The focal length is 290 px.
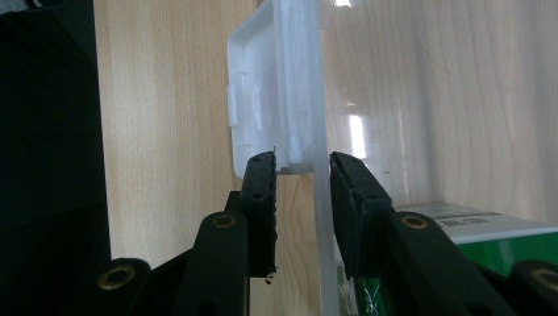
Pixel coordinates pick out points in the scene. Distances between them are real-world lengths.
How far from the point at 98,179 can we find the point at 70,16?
0.531 ft

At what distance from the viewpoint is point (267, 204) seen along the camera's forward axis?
0.076 m

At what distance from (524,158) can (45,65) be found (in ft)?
1.148

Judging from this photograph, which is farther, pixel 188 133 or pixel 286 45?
pixel 188 133

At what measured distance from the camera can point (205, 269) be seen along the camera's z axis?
0.180 ft

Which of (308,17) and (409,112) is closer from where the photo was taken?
(308,17)

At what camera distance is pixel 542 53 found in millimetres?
182

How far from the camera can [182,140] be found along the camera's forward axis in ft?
0.618

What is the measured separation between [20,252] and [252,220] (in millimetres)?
212

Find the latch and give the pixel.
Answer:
(263, 99)

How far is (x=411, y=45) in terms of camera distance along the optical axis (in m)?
0.185

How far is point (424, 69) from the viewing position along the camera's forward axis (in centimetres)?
18.4

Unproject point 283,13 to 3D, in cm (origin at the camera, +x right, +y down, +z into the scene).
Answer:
(0.2, -4.3, 8.6)

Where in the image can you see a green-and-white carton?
(461,231)

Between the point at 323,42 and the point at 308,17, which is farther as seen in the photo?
the point at 323,42

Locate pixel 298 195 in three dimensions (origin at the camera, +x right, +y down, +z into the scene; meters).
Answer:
(0.013, 0.024, 0.184)

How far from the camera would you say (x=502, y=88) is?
18.2 cm

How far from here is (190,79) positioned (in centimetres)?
19.0

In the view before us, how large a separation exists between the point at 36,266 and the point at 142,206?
0.303 ft
